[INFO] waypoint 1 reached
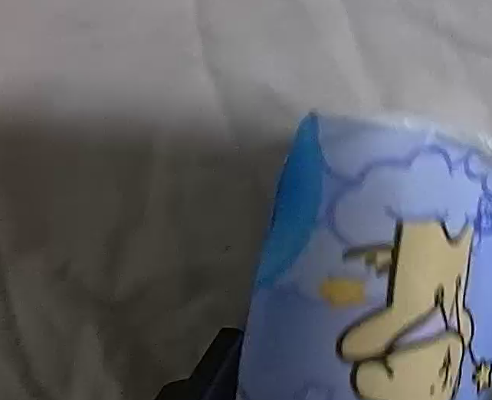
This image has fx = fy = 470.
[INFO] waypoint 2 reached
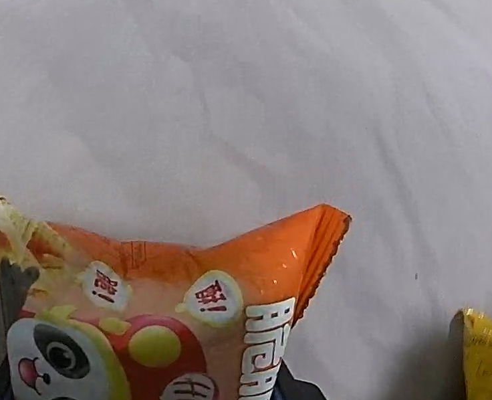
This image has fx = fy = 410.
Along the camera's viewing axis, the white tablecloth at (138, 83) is 13 cm out.
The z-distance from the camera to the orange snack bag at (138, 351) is 7 cm.
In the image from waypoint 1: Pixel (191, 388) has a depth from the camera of 9 cm.
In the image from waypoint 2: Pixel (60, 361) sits 7 cm from the camera.
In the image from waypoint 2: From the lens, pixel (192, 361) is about 8 cm away.
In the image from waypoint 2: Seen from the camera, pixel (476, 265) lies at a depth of 18 cm.
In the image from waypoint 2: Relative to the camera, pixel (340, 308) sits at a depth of 15 cm.
